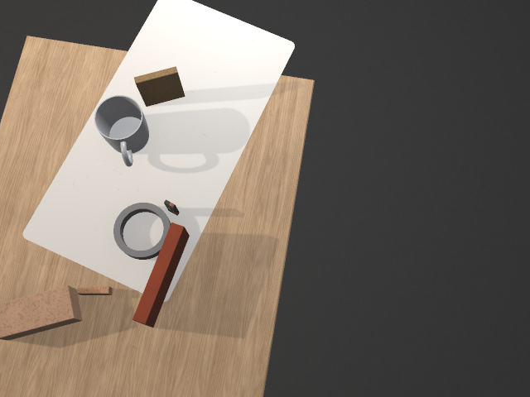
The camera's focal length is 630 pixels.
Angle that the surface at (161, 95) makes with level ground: 90°
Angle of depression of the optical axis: 74°
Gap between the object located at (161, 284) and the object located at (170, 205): 3 cm
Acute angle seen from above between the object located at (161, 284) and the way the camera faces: 21°
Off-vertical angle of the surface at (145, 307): 90°
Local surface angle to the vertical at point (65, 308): 90°
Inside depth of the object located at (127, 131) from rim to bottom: 8 cm
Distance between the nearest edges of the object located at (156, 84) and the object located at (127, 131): 2 cm
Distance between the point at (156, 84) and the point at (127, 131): 11 cm
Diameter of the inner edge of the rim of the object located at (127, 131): 8 cm
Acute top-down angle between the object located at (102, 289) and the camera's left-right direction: 1°
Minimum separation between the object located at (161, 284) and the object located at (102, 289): 7 cm
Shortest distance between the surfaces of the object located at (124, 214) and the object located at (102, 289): 6 cm
